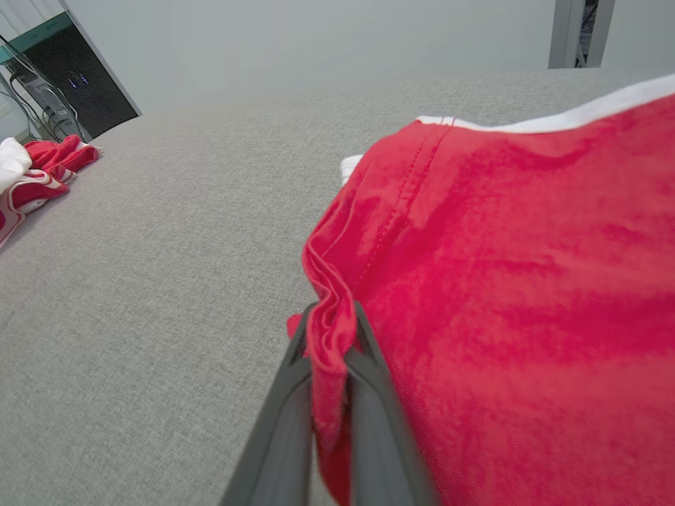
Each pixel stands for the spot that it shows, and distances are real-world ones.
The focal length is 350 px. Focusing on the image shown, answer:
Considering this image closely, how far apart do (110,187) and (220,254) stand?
209 mm

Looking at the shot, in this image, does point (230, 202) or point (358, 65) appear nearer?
point (230, 202)

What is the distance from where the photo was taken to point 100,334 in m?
0.20

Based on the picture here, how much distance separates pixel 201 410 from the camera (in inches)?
5.76

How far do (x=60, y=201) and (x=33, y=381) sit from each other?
0.24 m

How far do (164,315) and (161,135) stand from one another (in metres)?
0.27

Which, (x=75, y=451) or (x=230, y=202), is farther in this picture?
(x=230, y=202)

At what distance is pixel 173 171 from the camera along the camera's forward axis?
12.44 inches

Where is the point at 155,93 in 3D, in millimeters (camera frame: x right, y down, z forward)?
(-440, -386, 812)

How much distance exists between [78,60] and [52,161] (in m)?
1.10

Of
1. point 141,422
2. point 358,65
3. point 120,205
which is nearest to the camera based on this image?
point 141,422

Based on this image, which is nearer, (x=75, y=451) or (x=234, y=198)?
(x=75, y=451)

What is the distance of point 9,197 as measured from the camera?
30.8 centimetres

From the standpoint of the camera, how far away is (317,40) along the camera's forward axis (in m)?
0.57

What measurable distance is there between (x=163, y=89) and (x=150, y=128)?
0.48 m

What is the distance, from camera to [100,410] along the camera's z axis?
163 millimetres

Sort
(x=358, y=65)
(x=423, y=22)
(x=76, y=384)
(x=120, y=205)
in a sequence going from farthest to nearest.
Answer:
(x=358, y=65) > (x=423, y=22) > (x=120, y=205) > (x=76, y=384)

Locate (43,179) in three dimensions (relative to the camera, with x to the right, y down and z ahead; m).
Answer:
(-0.287, -0.072, 0.322)

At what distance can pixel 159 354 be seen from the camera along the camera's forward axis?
0.17m

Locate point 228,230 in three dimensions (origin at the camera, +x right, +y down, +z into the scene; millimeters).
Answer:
(-73, -15, 230)

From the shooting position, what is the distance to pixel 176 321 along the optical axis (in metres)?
0.18

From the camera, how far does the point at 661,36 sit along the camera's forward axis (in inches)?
15.56

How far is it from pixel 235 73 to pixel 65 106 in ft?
3.12
